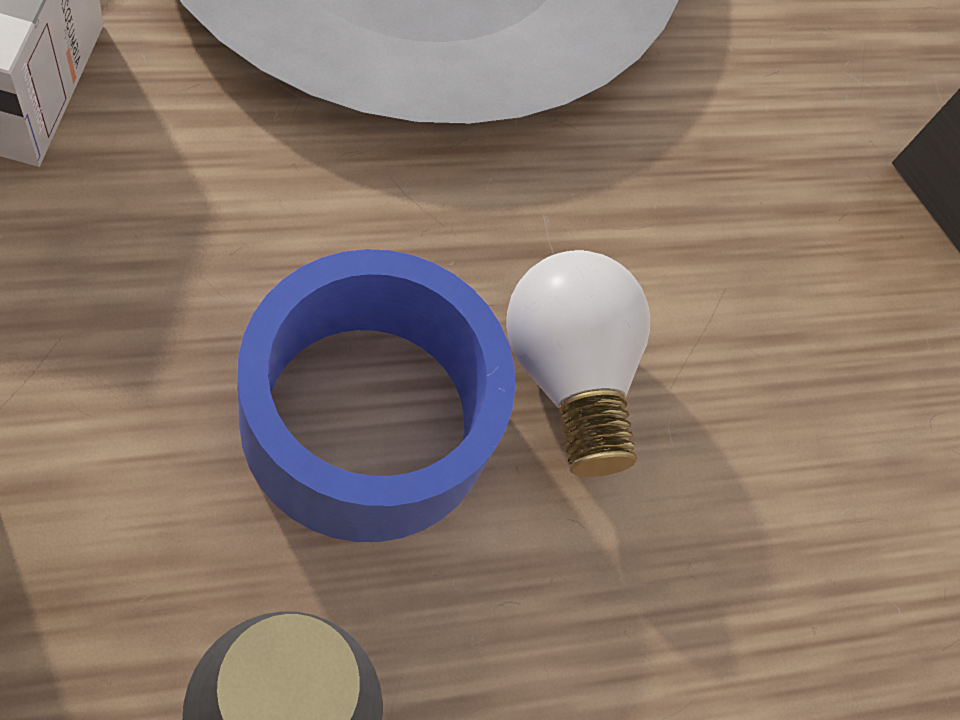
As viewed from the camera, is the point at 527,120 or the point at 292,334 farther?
the point at 527,120

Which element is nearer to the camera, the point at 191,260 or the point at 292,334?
the point at 292,334

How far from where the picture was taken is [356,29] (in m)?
0.50

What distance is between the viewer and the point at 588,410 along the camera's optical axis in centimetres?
41.4

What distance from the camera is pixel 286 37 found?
0.48 metres

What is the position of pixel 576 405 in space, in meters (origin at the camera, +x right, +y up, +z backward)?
(0.035, -0.017, -0.414)

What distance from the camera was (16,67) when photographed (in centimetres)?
40.3

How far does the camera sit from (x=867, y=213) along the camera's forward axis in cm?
51.9

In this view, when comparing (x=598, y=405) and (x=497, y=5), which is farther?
(x=497, y=5)

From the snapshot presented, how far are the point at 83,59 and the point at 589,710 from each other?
0.33 m

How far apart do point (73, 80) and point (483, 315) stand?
20.4cm

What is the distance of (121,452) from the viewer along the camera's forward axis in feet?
1.36

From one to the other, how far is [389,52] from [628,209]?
4.95 inches

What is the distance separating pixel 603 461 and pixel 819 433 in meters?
0.11

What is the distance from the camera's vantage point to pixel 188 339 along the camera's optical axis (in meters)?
0.43

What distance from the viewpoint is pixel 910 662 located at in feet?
1.43

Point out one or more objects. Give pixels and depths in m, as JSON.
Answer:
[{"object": "bulb", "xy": [583, 351], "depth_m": 0.411}]

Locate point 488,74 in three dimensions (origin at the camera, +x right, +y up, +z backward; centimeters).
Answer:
(0.4, 12.6, -49.7)
